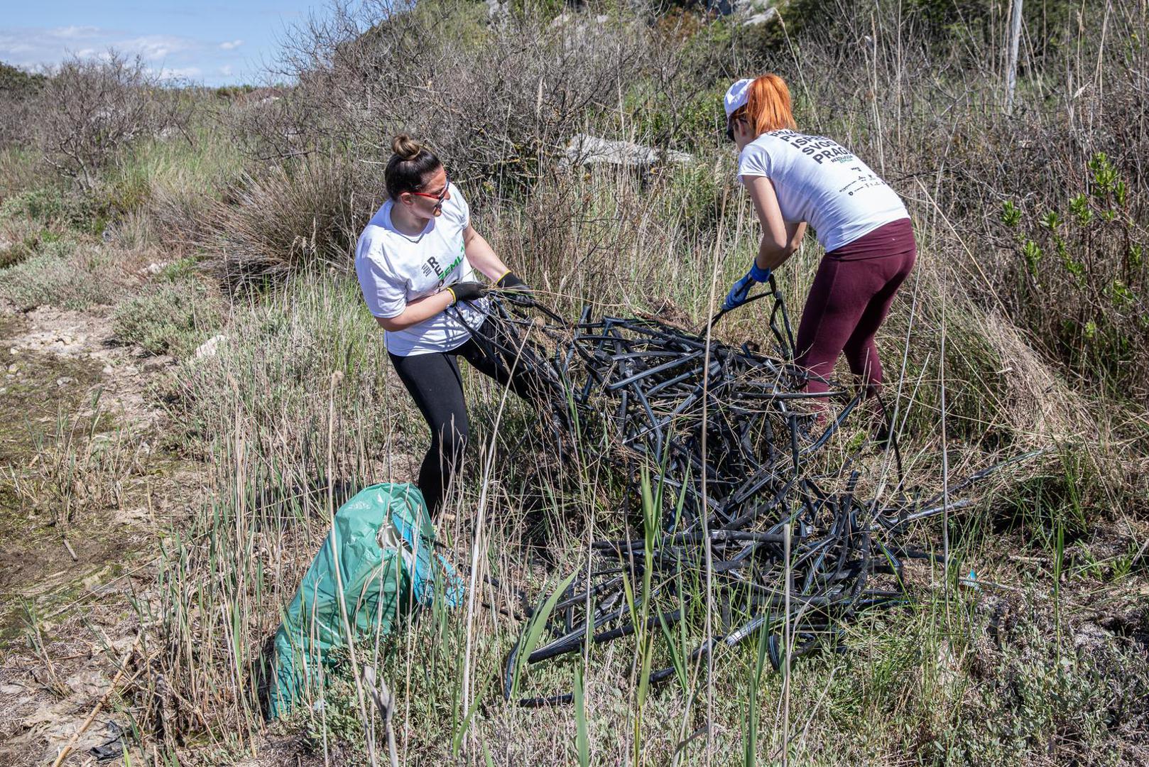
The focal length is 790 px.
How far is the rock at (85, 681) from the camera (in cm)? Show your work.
Edge pixels: (67, 684), (110, 683)
Real size ≈ 14.0 cm
Size in pixels = √((110 - 67)² + (684 - 683)²) = 43 px
Depth = focal length · real size / size in pixels = 790 · 14.0 / 43 = 257.2 cm
